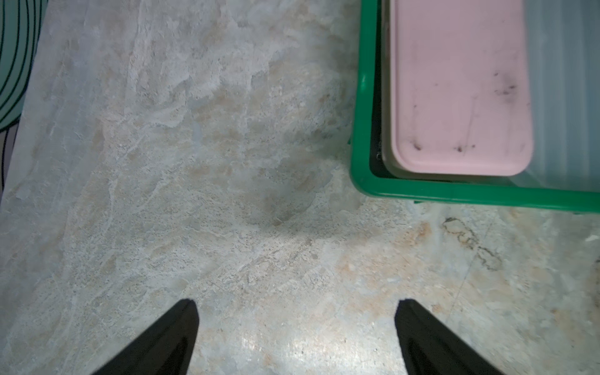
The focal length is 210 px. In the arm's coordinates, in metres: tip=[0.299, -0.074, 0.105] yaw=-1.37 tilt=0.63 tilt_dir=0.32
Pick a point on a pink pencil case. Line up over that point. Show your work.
Pink pencil case: at (457, 127)
Spot straight below the gripper: (306, 265)
Gap right in the image: about 0.108 m
Gap up in the image: about 0.096 m
Image right, in the arm's axes = (cos(yaw), sin(yaw)) = (cos(-1.37), sin(-1.37)) = (0.199, -0.980)
Image up, in the arm's axes = (-sin(yaw), cos(yaw)) = (0.980, 0.199)
Move = gap right * image right + gap up * image up = 0.108 * (0.199, -0.980) + 0.096 * (0.980, 0.199) = (0.116, -0.087) m
Goal = tip + move = (0.299, -0.074) + (0.116, -0.087) = (0.415, -0.161) m
Distance to move = sqrt(0.116^2 + (-0.087)^2) = 0.145 m
Lined up already (within 0.02 m)? 0.145 >= 0.02, so no
